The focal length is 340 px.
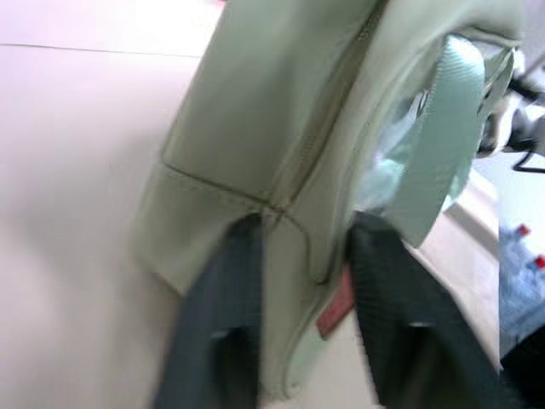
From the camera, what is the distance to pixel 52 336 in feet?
0.38

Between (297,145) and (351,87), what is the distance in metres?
0.02

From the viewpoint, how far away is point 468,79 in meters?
0.10

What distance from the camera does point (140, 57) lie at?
11.02 inches

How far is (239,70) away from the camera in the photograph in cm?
9.9

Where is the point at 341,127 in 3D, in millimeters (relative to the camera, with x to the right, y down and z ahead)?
(16, -19, 81)

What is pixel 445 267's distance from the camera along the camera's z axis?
310 mm

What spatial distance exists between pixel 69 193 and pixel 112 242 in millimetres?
33

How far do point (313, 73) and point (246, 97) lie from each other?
2.1 centimetres

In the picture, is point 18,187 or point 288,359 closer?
point 288,359

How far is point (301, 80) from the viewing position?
0.09 meters

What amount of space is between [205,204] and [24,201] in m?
0.09

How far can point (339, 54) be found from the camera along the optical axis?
8.6 centimetres

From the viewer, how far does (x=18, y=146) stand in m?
0.16

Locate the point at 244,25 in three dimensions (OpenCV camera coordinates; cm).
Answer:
(-0.9, -5.1, 9.6)

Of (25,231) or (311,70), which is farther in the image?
(25,231)

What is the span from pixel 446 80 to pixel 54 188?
0.546ft

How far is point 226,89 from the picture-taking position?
101mm

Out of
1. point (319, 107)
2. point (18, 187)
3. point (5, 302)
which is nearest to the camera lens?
point (319, 107)

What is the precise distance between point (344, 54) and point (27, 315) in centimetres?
13.2

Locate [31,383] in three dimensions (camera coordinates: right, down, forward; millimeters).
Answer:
(-77, 56, 103)

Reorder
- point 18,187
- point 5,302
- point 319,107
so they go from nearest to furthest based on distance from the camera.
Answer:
1. point 319,107
2. point 5,302
3. point 18,187

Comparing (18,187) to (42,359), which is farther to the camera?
(18,187)
